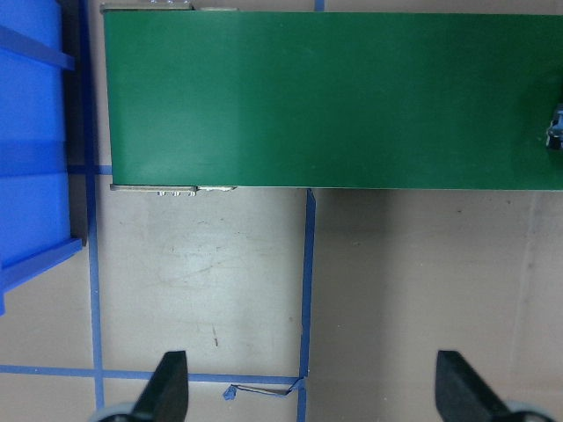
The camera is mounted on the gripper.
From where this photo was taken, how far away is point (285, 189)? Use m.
0.442 metres.
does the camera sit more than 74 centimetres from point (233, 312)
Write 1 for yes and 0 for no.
0
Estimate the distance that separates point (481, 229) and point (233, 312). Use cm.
29.1 centimetres.
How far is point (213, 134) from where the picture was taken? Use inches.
14.4 inches.
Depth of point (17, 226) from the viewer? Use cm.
35.3 centimetres.
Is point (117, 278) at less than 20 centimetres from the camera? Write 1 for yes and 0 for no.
0
